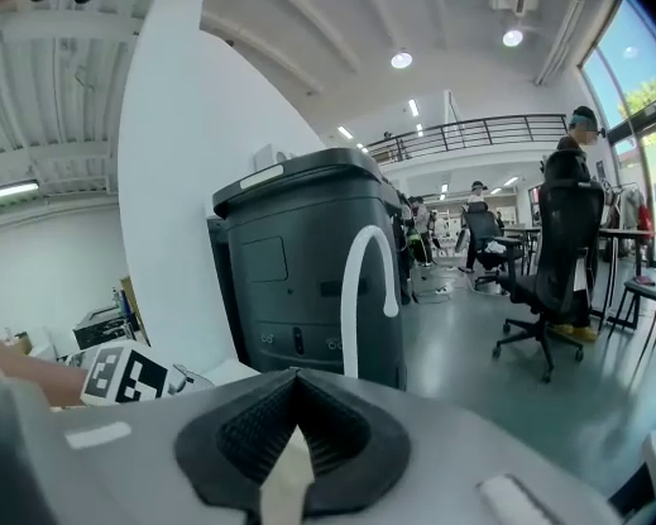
[request] Where along the depth axis is the spot at pixel (334, 304), counting from the camera?
[reply] It's 18.7 inches away.
[request] If I drew a straight line from the spot at pixel (319, 115) to the spot at pixel (204, 287), how long would it be?
[reply] I get 242.6 inches.
[request] What's the z-distance of the spot at pixel (319, 115) from the camera?
[reply] Roughly 191.6 inches.
[request] Give me the depth of the spot at pixel (162, 285).
[reply] Estimated at 15.9 inches.
[request] If I'm looking through this camera, how far away is the spot at pixel (439, 267)?
[reply] It's 145.6 inches away.
[request] Where along the depth axis is the spot at pixel (450, 124), counting from the camera?
[reply] It's 159.1 inches away.
[request] which is deeper the spot at pixel (384, 262) or the spot at pixel (204, 287)
[reply] That would be the spot at pixel (204, 287).
